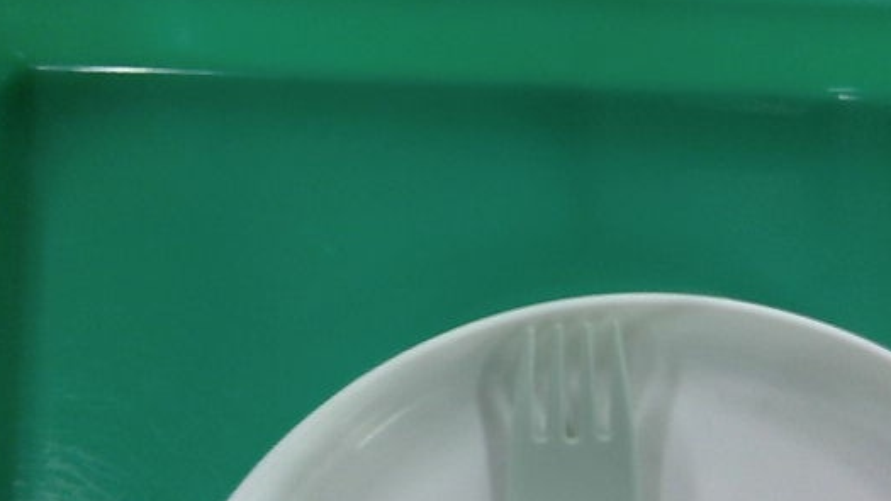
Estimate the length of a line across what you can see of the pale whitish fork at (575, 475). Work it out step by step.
True size: about 2.4 cm
Opposite edges: (508, 478), (635, 473)
Size in the image = sqrt((635 - 508)^2 + (478 - 473)^2) = 127 px
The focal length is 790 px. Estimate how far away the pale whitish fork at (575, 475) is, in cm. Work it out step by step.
Distance from the camera = focal length * true size / size in the image = 790 * 2.4 / 127 = 14.9 cm
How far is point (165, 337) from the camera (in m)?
0.16
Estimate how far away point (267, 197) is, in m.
0.17
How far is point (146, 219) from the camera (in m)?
0.17
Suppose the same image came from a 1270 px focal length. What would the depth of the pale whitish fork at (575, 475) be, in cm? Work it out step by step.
Distance from the camera = focal length * true size / size in the image = 1270 * 2.4 / 127 = 24.0 cm
